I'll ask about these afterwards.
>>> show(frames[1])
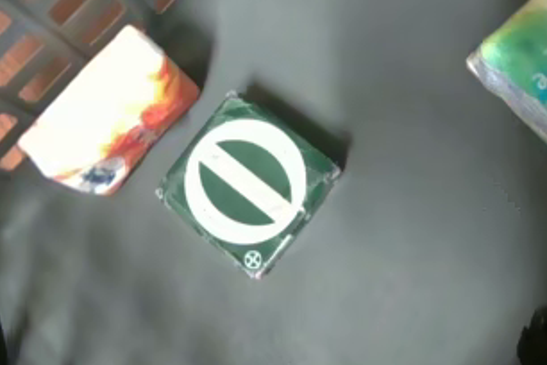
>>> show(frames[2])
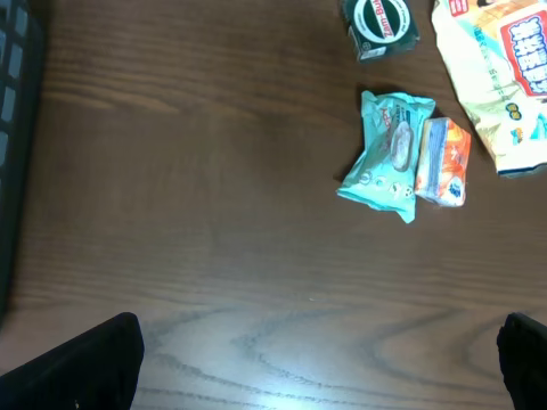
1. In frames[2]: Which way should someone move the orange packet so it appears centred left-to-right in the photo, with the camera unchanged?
left
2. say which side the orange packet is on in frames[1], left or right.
left
